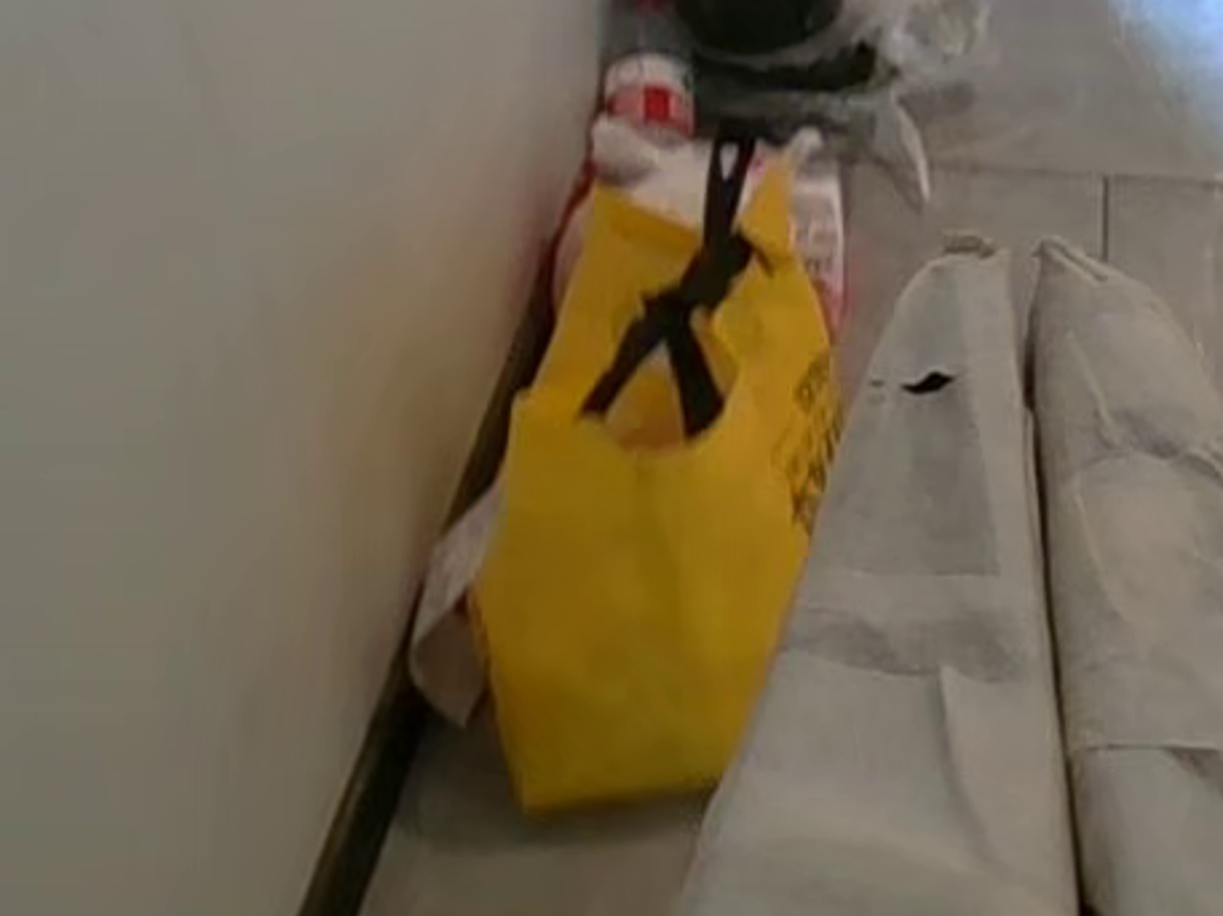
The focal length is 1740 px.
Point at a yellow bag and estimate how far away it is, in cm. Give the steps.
Location: (691, 368)
Edge pixels: (578, 804), (742, 147)
Apparent size = sqrt((742 - 578)^2 + (804 - 147)^2) = 677 px
Physical size ≈ 34.6 cm
Distance = focal length * physical size / apparent size = 1740 * 34.6 / 677 = 88.9 cm
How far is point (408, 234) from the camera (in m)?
0.902
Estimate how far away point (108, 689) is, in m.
0.626
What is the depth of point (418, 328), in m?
0.930
